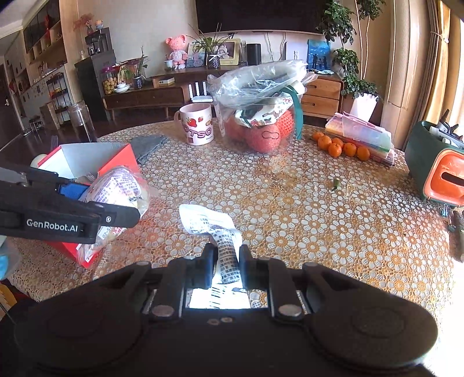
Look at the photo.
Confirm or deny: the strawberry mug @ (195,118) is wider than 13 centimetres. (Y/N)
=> N.
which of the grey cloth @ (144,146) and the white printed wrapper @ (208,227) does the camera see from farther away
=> The grey cloth.
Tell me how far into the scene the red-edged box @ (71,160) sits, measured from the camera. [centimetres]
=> 45.0 centimetres.
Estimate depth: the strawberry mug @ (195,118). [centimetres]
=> 49.8 centimetres.
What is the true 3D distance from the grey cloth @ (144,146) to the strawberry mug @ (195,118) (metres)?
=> 0.173 metres.
